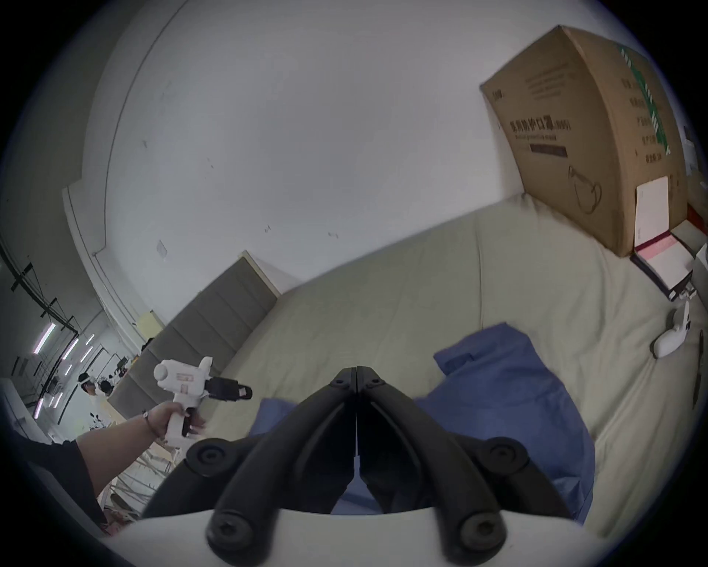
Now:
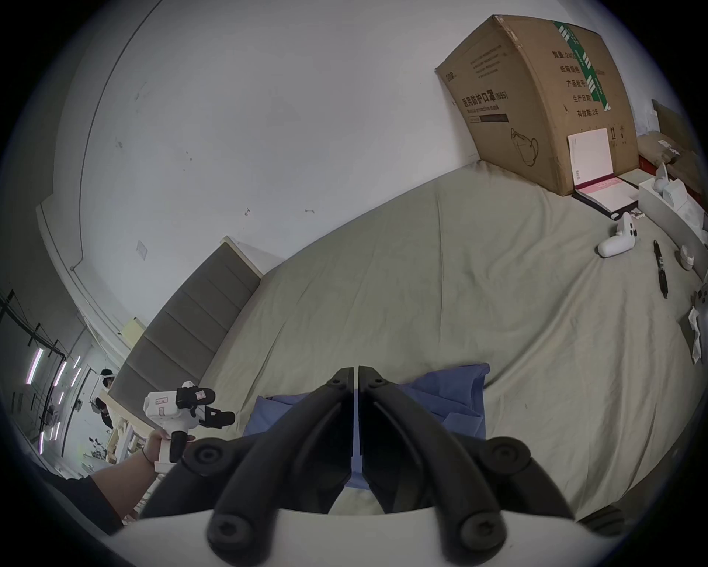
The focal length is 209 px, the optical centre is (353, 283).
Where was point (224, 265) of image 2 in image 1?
[238, 281]
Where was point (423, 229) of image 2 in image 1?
[460, 281]
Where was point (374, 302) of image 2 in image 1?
[391, 377]
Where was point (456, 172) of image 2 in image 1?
[499, 205]
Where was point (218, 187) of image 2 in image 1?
[238, 199]
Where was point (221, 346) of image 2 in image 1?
[227, 367]
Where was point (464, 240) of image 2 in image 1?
[510, 310]
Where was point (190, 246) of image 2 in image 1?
[208, 254]
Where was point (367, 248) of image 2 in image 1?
[392, 294]
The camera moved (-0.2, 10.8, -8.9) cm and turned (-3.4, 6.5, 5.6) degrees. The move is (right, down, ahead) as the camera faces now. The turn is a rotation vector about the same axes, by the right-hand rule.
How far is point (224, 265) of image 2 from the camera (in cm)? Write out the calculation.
Match in image 1: (238, 281)
Lens distortion: too large to triangulate
Estimated depth ≈ 111.2 cm
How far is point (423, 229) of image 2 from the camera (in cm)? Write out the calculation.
Match in image 1: (460, 281)
Lens distortion: too large to triangulate
Estimated depth ≈ 59.5 cm
